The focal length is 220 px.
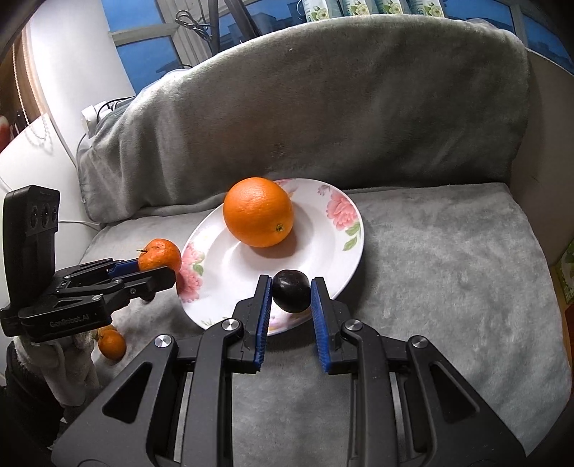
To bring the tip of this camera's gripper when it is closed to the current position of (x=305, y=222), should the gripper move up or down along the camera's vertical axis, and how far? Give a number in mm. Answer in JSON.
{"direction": "up", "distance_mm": 41}

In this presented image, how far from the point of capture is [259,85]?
0.604 ft

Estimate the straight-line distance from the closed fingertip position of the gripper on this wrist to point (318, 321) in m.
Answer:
0.04

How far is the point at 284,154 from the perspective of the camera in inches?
9.66

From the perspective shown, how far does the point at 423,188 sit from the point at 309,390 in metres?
0.23

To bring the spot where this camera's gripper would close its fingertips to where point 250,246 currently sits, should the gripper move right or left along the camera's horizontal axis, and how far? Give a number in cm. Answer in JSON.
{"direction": "left", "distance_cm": 3.6}

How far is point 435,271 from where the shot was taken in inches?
5.70

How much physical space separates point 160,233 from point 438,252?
1.195 feet

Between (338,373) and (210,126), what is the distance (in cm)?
25.2

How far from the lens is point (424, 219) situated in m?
0.18

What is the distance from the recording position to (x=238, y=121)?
21.6cm

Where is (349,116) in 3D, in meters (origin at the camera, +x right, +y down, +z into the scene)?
(0.060, -0.107, 0.191)

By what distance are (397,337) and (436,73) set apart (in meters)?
0.22

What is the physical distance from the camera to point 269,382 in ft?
0.41

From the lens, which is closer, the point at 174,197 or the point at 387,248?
the point at 387,248

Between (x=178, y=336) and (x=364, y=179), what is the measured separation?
25.4 cm

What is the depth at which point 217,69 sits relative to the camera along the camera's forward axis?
17.7 cm

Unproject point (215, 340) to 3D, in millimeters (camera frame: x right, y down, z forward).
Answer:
(-26, 40, 67)

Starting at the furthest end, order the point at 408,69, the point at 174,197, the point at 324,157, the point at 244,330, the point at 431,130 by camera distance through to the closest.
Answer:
the point at 174,197
the point at 324,157
the point at 431,130
the point at 408,69
the point at 244,330

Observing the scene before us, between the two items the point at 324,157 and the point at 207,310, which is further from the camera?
the point at 324,157

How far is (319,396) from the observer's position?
110 mm

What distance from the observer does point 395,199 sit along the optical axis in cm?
21.4

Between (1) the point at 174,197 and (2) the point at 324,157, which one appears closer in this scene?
(2) the point at 324,157

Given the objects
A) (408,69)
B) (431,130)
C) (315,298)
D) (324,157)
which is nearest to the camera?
(315,298)

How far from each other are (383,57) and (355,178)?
137mm

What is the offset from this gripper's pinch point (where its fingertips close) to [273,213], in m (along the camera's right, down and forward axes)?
(-0.014, -0.047, 0.050)

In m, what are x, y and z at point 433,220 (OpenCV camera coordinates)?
(0.138, -0.006, 0.177)
